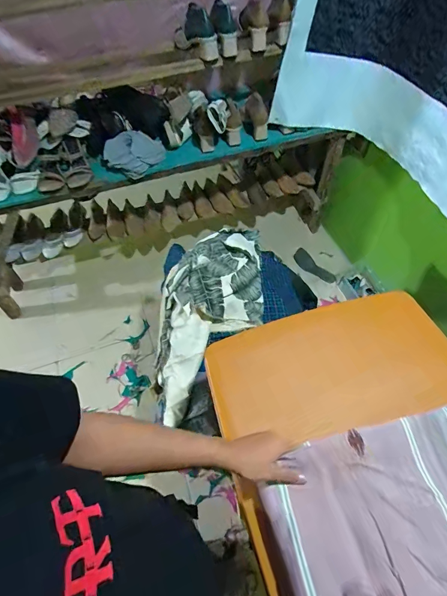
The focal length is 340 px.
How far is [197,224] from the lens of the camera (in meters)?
1.660

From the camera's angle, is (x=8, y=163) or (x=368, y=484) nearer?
(x=368, y=484)

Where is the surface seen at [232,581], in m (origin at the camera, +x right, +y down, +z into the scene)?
(0.027, 0.850, 1.025)

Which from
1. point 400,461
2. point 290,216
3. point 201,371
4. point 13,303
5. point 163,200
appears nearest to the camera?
point 400,461

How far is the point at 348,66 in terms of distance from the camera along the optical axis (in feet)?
3.529

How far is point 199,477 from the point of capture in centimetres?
119.0

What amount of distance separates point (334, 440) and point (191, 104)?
1122 mm

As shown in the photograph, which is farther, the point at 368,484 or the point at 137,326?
the point at 137,326

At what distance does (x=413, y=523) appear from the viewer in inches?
19.75

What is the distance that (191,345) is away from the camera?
877 millimetres

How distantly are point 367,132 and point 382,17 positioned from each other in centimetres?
32.3

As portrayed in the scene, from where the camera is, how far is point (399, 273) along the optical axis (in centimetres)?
142.8

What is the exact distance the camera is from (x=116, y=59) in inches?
46.11

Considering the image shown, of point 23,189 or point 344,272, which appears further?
point 344,272

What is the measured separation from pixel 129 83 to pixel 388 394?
1.114 meters

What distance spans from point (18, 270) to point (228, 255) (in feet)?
3.893

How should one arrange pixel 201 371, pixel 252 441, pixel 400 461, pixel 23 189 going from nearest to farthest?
pixel 252 441 < pixel 400 461 < pixel 201 371 < pixel 23 189

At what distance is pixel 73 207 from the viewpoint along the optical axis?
1503mm

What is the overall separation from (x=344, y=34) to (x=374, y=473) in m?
1.263

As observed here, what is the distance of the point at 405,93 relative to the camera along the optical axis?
3.396ft

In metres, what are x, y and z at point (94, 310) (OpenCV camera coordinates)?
(-0.603, 0.058, 1.568)

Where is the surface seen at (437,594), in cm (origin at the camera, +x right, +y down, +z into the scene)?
(28.1, 39.0, 45.3)

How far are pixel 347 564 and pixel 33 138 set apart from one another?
125.5cm
